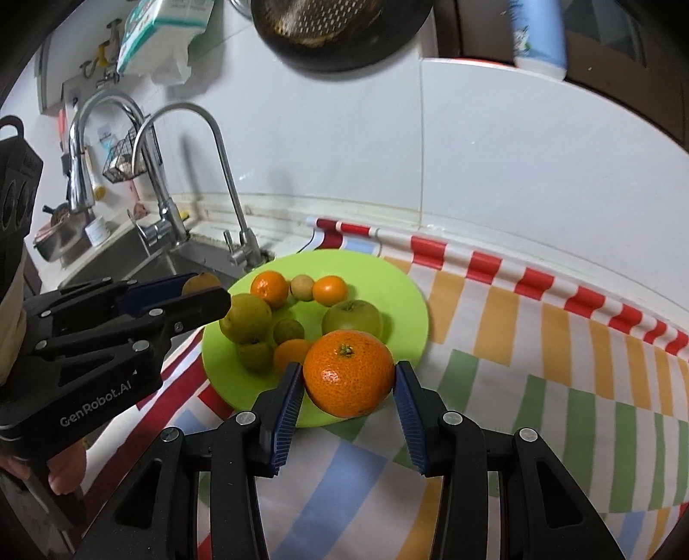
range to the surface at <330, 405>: 10.5 cm.
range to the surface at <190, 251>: 46.7 cm.
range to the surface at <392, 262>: 33.5 cm.
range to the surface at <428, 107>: 21.8 cm.
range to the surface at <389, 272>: 29.0 cm.
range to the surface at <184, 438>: 6.1 cm.
